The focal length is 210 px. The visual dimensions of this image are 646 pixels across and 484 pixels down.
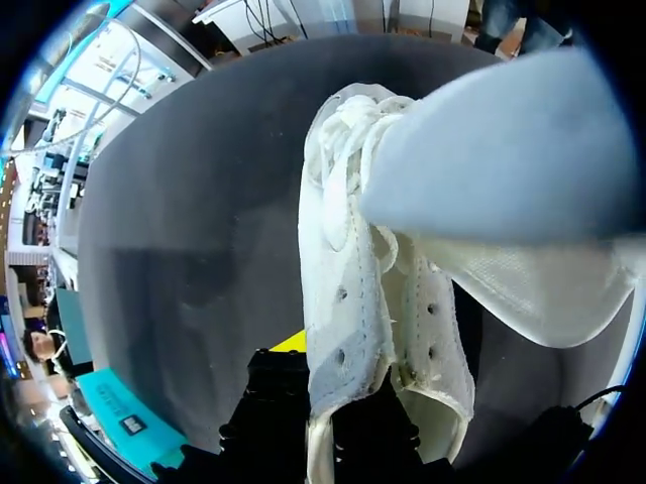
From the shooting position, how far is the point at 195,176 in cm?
20.7

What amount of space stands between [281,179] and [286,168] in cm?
1.1

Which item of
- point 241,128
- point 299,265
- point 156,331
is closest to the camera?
point 299,265

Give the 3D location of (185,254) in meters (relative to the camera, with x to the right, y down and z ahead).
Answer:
(-0.152, 0.008, 0.205)

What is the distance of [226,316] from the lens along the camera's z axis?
188mm

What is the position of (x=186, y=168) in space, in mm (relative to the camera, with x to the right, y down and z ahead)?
(-166, -96, 212)

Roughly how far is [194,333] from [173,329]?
0.145 feet

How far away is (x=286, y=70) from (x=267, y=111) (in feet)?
0.228

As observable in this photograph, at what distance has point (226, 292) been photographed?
0.620 feet

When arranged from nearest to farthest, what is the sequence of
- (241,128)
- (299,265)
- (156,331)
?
(299,265), (241,128), (156,331)

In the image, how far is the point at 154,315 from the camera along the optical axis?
0.720ft

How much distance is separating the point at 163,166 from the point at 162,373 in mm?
313

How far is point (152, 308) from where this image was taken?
22.0cm

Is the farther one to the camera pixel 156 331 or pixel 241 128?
pixel 156 331

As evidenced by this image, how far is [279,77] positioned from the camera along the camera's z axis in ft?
0.621

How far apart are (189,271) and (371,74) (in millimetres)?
290

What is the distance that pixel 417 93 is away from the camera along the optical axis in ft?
0.504

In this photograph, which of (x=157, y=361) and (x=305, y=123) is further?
(x=157, y=361)

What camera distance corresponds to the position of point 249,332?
18.2 cm

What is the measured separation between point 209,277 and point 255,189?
100mm

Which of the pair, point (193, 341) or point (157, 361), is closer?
point (193, 341)

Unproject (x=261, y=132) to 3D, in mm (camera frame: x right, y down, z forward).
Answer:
(-60, -116, 188)

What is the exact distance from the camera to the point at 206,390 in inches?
7.70
